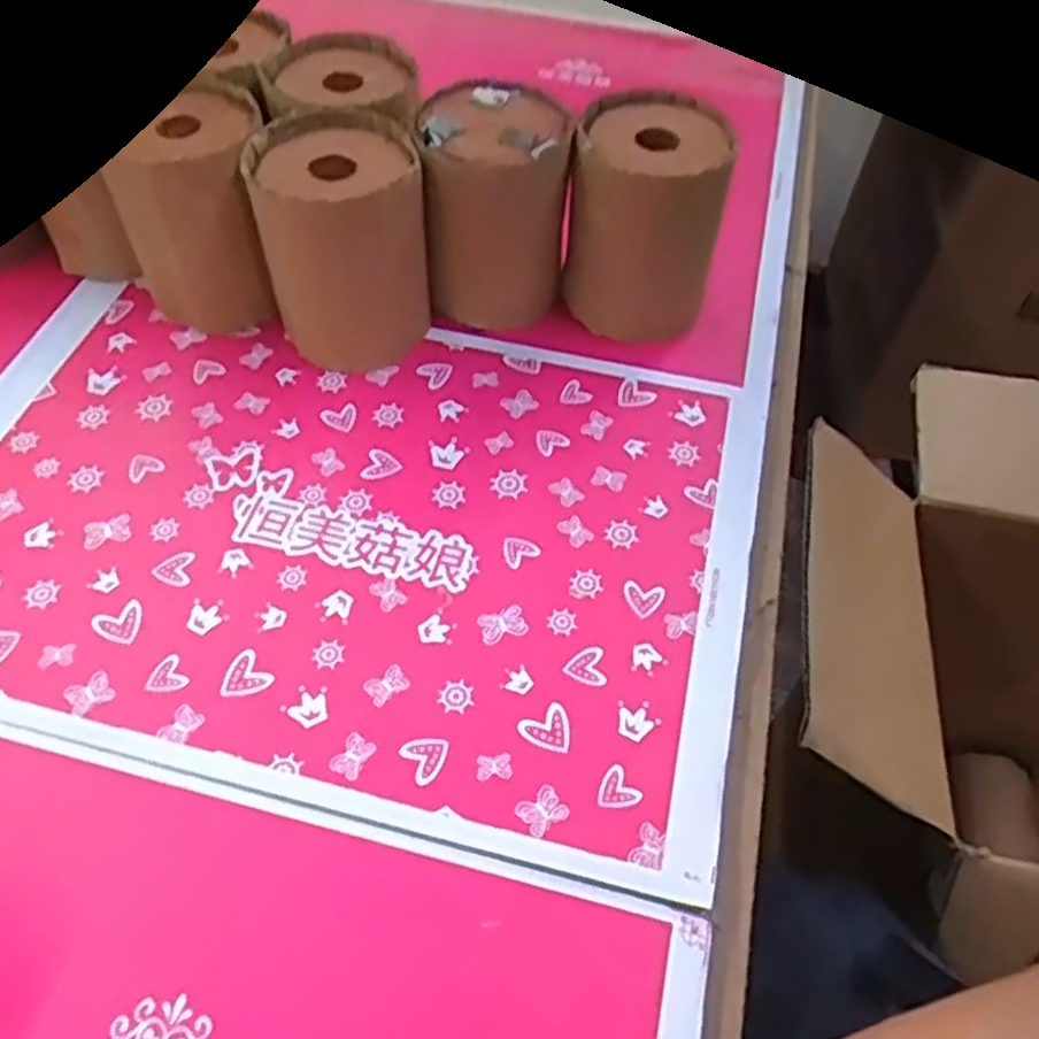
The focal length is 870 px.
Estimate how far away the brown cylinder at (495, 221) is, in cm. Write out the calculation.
Edge pixels: (498, 81), (474, 329)
Physical size ≈ 14.1 cm
Size in the image = √((498 - 474)² + (329 - 81)²) = 249 px
Depth = focal length · physical size / size in the image = 870 · 14.1 / 249 = 49.3 cm
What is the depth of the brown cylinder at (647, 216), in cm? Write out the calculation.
Edge pixels: (660, 91), (637, 342)
Physical size ≈ 14.4 cm
Size in the image = √((660 - 637)² + (342 - 91)²) = 252 px
Depth = focal length · physical size / size in the image = 870 · 14.4 / 252 = 49.7 cm
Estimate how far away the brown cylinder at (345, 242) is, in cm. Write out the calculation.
Edge pixels: (319, 110), (388, 367)
Physical size ≈ 14.5 cm
Size in the image = √((388 - 319)² + (367 - 110)²) = 266 px
Depth = focal length · physical size / size in the image = 870 · 14.5 / 266 = 47.4 cm
